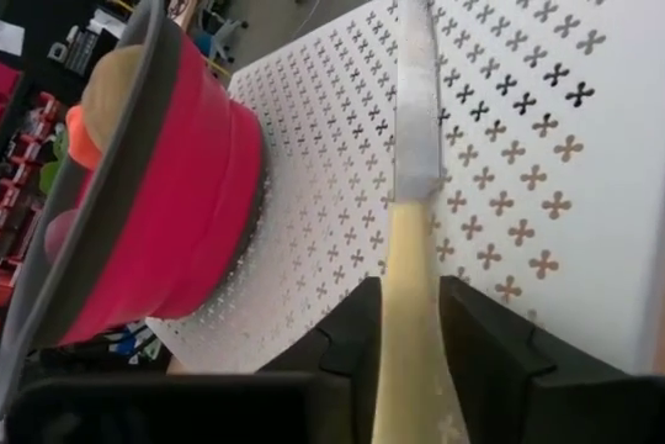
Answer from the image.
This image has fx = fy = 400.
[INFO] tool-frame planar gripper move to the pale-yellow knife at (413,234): Right 0.3 cm / up 0.7 cm
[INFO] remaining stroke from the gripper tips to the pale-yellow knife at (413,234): 2.3 cm
